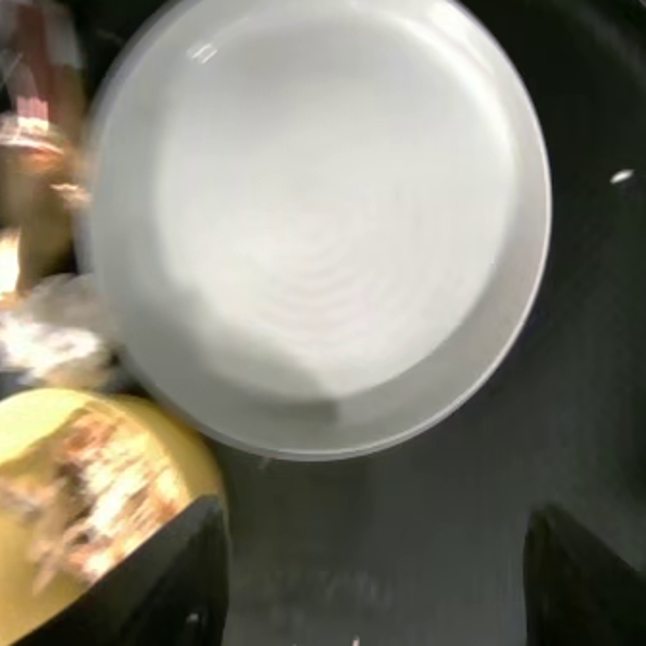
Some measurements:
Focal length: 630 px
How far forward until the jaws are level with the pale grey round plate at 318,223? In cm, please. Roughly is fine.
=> 18 cm.
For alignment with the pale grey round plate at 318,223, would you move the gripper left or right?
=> Left.
